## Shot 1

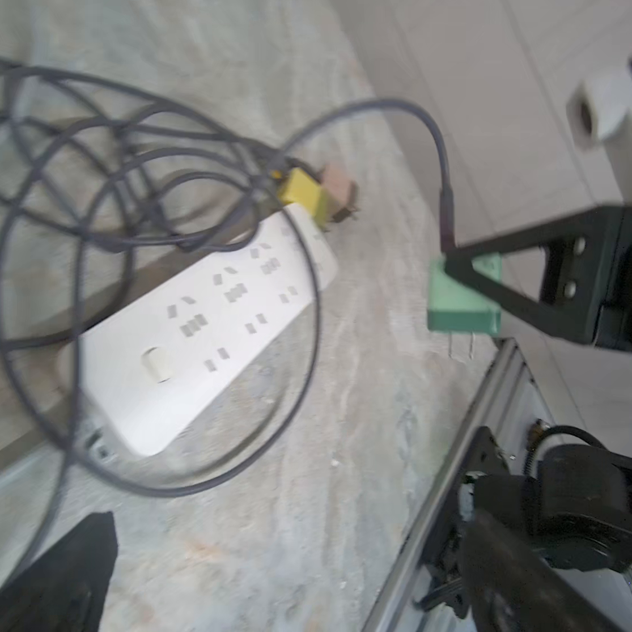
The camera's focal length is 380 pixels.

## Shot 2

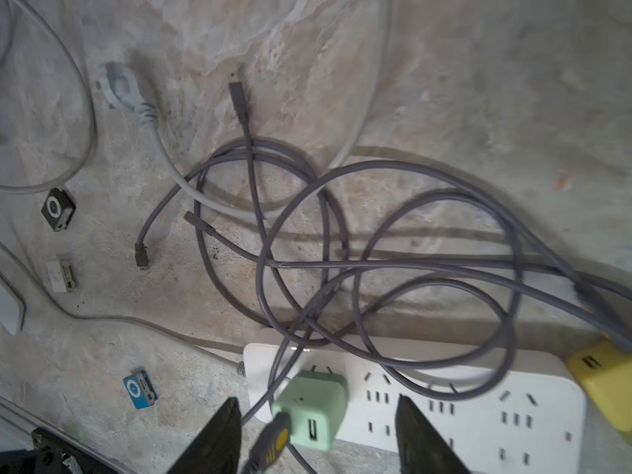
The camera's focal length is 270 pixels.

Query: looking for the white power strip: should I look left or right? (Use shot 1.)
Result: left
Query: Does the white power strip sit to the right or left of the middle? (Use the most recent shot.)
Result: right
